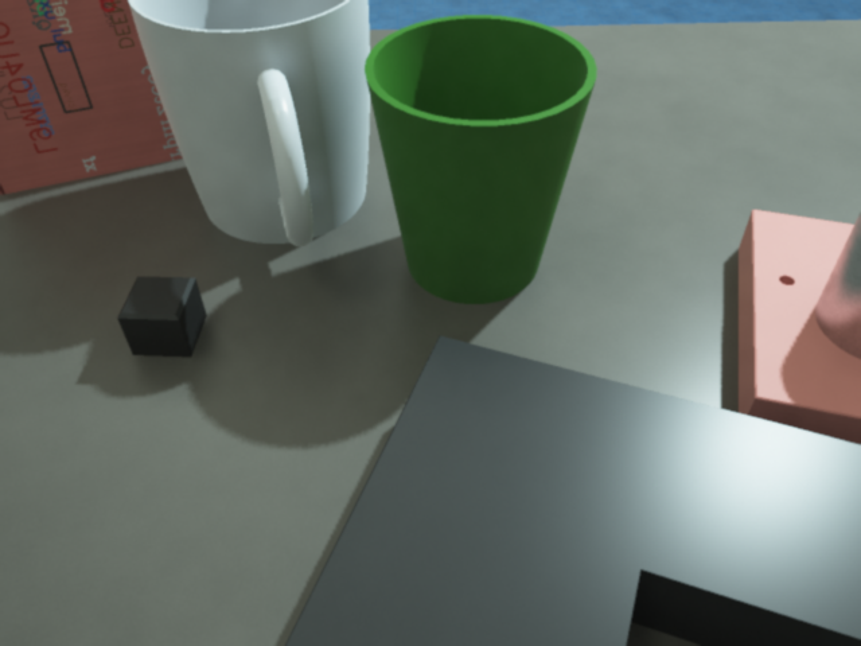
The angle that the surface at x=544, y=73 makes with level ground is 82°.
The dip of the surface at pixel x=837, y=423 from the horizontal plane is 90°.
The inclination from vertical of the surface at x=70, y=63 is 0°.
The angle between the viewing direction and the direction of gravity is 45°.
